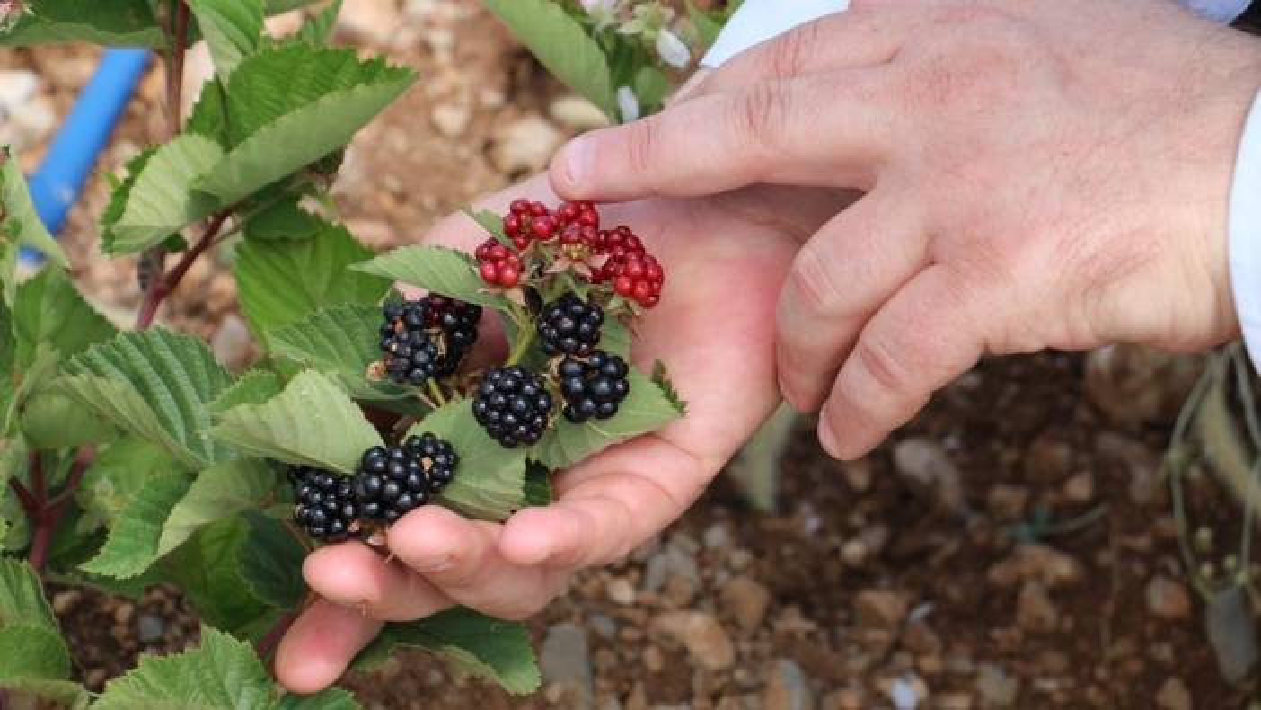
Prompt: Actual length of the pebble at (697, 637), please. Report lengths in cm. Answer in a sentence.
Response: It's 3 cm long.

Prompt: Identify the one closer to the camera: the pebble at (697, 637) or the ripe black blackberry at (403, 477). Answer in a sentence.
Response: The ripe black blackberry is the nearer one.

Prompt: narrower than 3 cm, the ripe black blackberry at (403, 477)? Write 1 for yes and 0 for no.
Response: 1

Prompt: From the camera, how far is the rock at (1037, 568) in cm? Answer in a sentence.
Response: The rock at (1037, 568) sits about 91 cm away.

